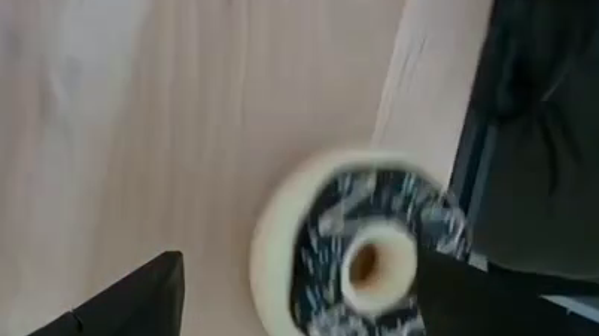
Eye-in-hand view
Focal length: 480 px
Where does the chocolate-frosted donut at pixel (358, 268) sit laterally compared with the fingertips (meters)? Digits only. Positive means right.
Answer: +0.024
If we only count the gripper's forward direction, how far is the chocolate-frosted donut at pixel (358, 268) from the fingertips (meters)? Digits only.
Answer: 0.045
